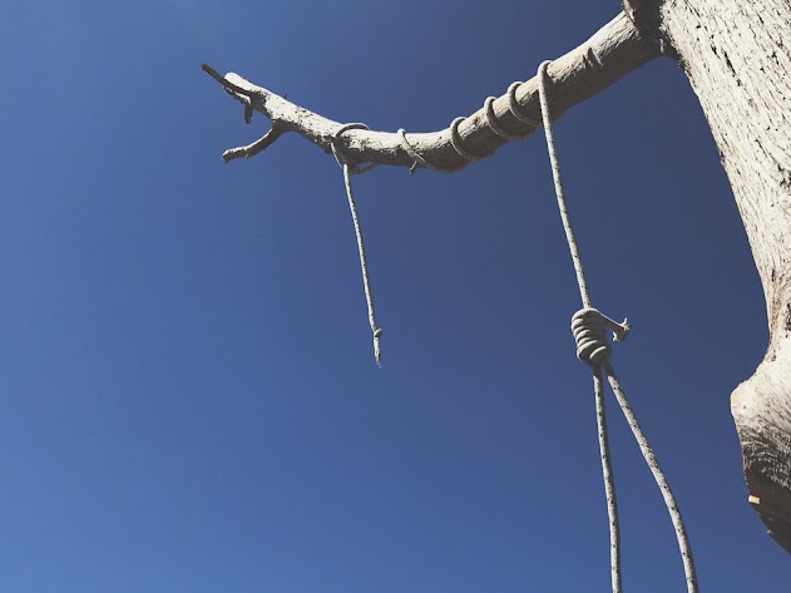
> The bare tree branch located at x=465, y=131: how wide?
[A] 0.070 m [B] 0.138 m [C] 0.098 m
C
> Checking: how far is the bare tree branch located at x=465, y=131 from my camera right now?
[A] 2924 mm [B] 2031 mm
B
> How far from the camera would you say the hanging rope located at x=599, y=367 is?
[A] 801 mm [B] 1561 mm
B
